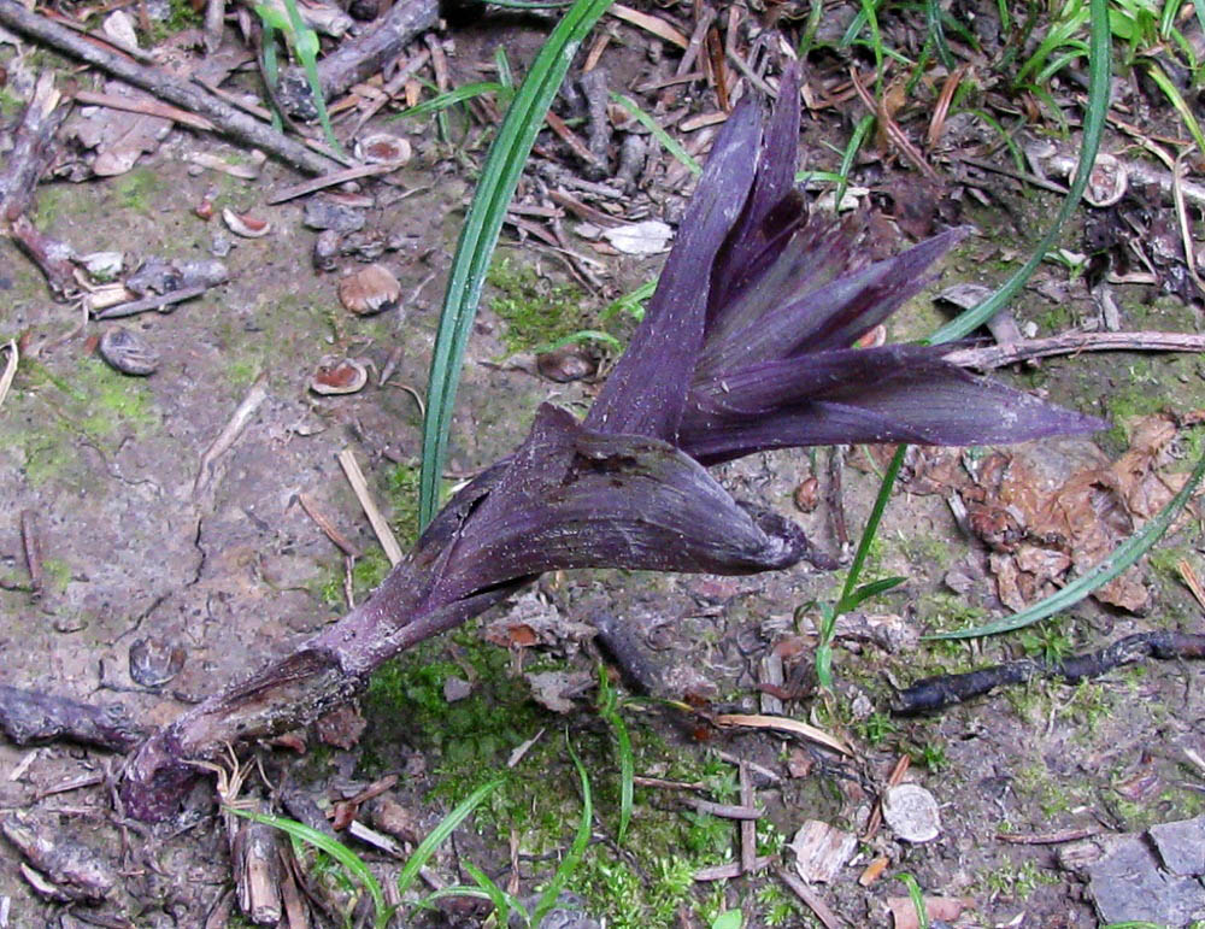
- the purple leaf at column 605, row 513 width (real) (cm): 2.2
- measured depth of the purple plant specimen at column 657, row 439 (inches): 11.0
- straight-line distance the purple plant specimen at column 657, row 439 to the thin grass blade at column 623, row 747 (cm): 10.1
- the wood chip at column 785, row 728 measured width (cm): 0.4
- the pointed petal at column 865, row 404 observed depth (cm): 28.1
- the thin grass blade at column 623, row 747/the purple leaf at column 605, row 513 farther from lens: thin grass blade
